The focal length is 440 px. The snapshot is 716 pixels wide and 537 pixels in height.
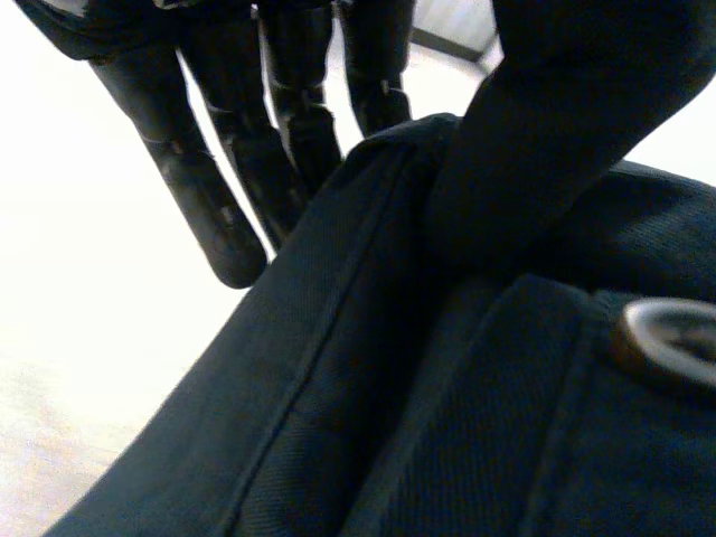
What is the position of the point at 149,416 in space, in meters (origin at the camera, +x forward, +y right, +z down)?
(0.503, -0.242, 0.167)

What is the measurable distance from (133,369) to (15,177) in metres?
0.342

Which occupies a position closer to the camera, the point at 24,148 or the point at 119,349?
the point at 119,349

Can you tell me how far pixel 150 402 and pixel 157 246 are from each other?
0.815ft

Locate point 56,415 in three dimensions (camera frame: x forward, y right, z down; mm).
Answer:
(456, -317, 150)

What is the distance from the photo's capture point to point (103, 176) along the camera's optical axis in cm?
69.6

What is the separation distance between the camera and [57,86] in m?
0.775

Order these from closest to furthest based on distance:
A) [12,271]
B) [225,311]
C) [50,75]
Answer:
[12,271] → [225,311] → [50,75]

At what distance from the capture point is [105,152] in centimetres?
73.0

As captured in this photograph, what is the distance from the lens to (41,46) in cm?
82.7

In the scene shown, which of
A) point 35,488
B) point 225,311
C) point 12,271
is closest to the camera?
point 35,488

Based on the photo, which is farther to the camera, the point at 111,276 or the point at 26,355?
the point at 111,276

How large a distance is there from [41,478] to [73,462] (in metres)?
0.027

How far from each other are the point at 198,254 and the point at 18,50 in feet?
1.720

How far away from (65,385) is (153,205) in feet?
1.076

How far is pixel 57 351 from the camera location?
49.6 centimetres

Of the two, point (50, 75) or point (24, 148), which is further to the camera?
point (50, 75)

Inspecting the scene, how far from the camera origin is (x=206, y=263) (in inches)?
26.96

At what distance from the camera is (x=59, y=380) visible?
47.9cm

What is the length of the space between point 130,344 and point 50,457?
5.82 inches

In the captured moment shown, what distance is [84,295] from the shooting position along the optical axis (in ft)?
1.817

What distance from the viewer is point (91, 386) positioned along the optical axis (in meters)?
0.490

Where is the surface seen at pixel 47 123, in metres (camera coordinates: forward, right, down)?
(0.708, -0.507, -0.242)
